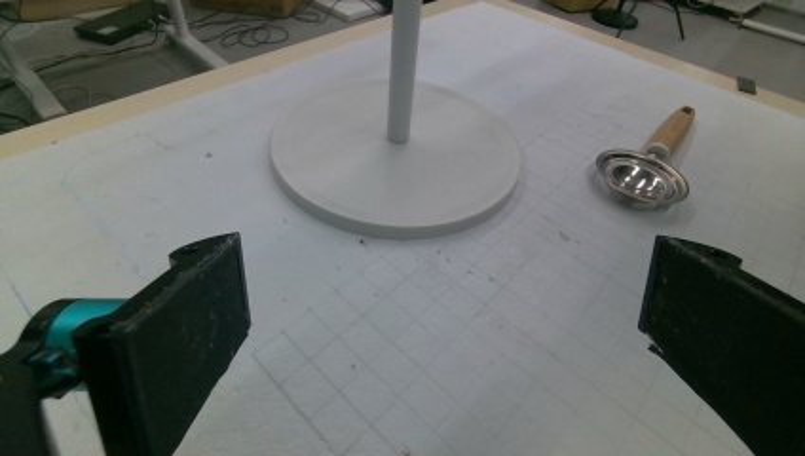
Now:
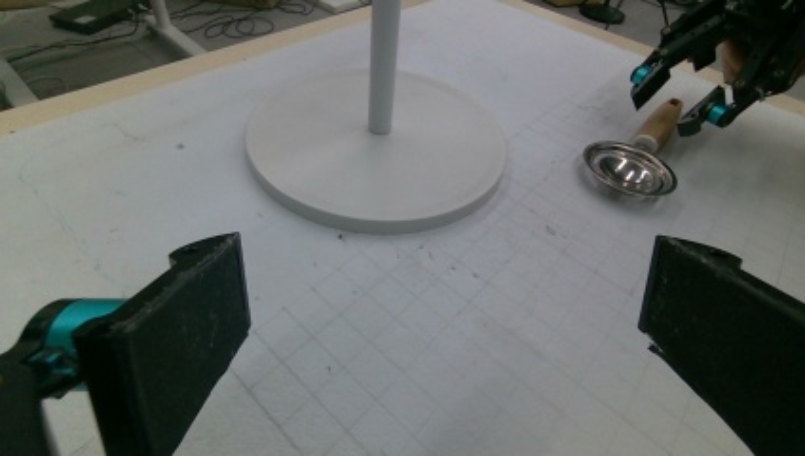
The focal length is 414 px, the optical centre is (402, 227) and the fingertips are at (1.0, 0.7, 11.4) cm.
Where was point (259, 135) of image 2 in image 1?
[283, 145]
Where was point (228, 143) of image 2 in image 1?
[254, 152]
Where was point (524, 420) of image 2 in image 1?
[539, 418]
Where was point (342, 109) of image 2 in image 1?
[362, 119]
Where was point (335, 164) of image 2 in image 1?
[355, 172]
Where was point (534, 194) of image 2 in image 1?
[548, 201]
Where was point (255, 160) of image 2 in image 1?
[280, 168]
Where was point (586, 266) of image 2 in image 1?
[599, 271]
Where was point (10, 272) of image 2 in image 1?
[58, 274]
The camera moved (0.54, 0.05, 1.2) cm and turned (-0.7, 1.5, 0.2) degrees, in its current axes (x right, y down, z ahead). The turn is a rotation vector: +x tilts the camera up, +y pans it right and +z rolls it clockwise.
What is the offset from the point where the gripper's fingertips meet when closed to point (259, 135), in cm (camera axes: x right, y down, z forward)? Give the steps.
In image 1: (283, 145)
Lens distortion: small
Corrected for the turn = (283, 145) rotated by (0.7, -1.5, -0.2) degrees = (271, 139)
Shift in x = 271 - 259 = 12 px
Pixels from centre = 271 - 402 = -131 px
Depth = (focal length · move right - pixels from centre · move ahead) / shift = (414 · 0.54 - (-131) · 1.2) / 12 = (223.56 - (-157.2)) / 12 = 380.76 / 12 = 31.7 cm
Right of the camera = (x - centre x) · depth / focal length = (259 - 402) · 31.7 / 414 = -10.9 cm
Down from the camera = (y - centre y) · depth / focal length = (135 - 227) · 31.7 / 414 = -7.0 cm
From the fingertips = (right, down, depth) - fingertips = (-10.9, -7.0, 31.7) - (1.0, 0.7, 11.4) = (-11.9, -7.7, 20.3) cm
Between the fingers? no
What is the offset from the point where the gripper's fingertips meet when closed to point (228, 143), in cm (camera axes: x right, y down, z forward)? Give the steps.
In image 1: (254, 152)
Lens distortion: small
Corrected for the turn = (254, 152) rotated by (0.7, -1.5, -0.2) degrees = (241, 147)
Shift in x = 241 - 228 = 13 px
Pixels from centre = 241 - 402 = -161 px
Depth = (focal length · move right - pixels from centre · move ahead) / shift = (414 · 0.54 - (-161) · 1.2) / 13 = (223.56 - (-193.2)) / 13 = 416.76 / 13 = 32.1 cm
Right of the camera = (x - centre x) · depth / focal length = (228 - 402) · 32.1 / 414 = -13.5 cm
Down from the camera = (y - centre y) · depth / focal length = (143 - 227) · 32.1 / 414 = -6.5 cm
From the fingertips = (right, down, depth) - fingertips = (-13.5, -6.5, 32.1) - (1.0, 0.7, 11.4) = (-14.5, -7.2, 20.7) cm
Between the fingers? no
